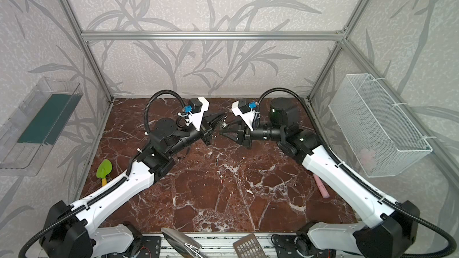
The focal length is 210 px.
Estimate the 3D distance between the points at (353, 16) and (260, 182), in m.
0.810
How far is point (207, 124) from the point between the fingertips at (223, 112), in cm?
7.6
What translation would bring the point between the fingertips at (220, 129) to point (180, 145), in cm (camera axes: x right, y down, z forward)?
-11.8, 3.8, -8.6
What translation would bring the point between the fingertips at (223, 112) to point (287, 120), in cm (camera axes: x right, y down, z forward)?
15.4, 2.0, -10.4
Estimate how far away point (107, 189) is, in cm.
46.5
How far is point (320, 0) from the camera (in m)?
0.872
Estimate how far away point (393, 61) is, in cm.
75.5
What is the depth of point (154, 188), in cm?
89.8
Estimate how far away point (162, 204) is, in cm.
85.4
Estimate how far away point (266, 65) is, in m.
1.129
